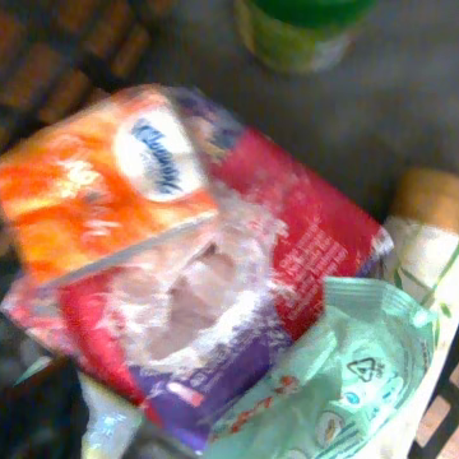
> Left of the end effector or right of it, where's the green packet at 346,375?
right
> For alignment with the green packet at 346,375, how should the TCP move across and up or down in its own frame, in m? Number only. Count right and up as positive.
0.026, -0.040
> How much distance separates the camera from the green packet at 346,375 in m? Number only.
0.148
